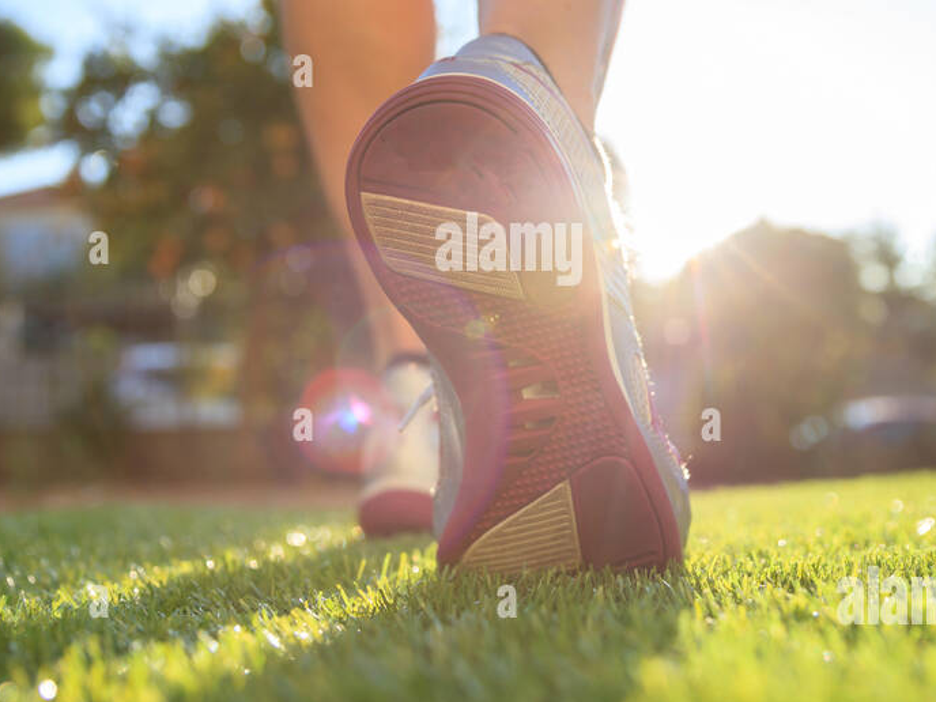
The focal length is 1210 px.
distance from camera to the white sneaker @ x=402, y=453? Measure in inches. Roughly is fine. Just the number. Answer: 27
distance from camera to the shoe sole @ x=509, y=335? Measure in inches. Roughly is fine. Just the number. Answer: 20
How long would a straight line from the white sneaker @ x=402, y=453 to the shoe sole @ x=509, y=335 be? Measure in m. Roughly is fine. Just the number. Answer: 0.20
